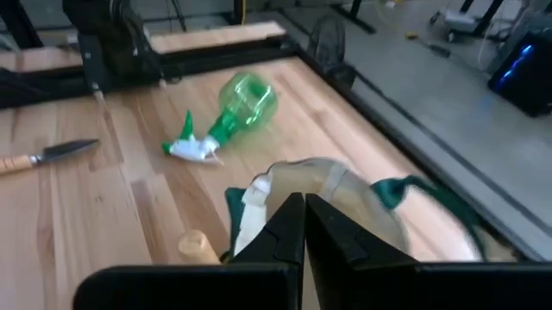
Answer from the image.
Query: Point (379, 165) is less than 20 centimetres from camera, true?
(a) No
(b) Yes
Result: a
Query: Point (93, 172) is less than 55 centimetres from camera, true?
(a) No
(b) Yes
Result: b
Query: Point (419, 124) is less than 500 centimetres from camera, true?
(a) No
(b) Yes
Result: b
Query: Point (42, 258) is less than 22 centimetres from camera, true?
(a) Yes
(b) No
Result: b
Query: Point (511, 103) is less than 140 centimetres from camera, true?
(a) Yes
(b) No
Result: b
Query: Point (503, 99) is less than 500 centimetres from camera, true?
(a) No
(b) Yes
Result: b
